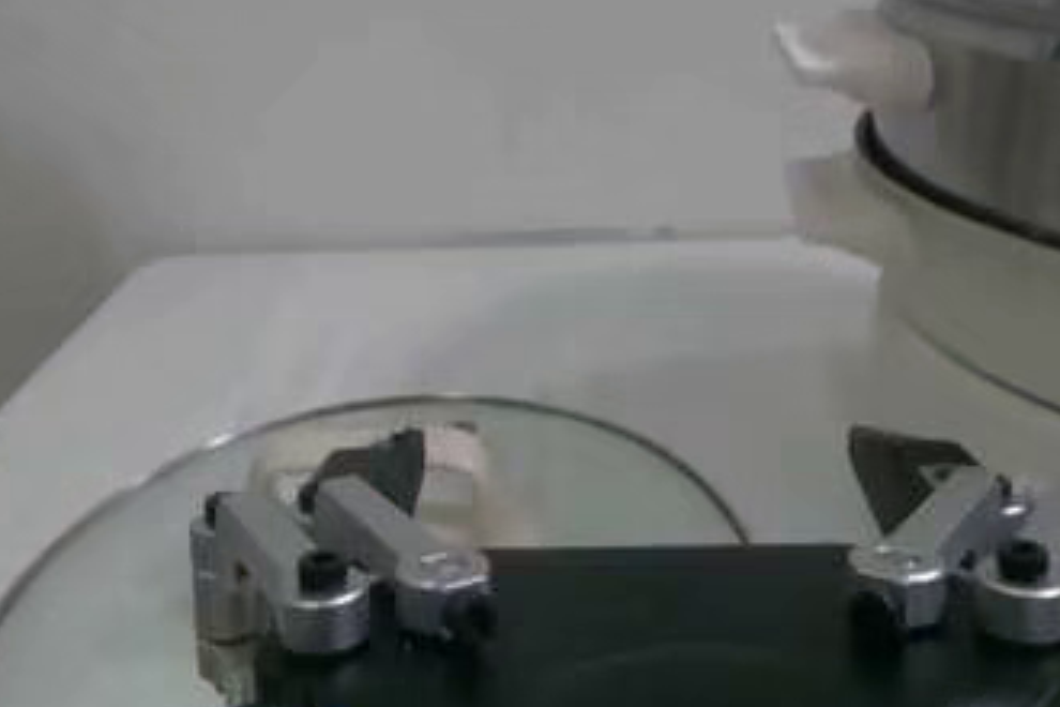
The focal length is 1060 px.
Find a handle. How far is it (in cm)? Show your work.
Location: (843, 53)
Endpoints: (785, 59), (929, 59)
Span in pixels = 929 - 785 = 144 px
True span: about 4.8 cm
Depth = focal length * true span / span in pixels = 1060 * 4.8 / 144 = 35.3 cm
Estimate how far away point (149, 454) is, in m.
0.494
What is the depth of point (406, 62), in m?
0.693
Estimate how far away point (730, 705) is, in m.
0.134
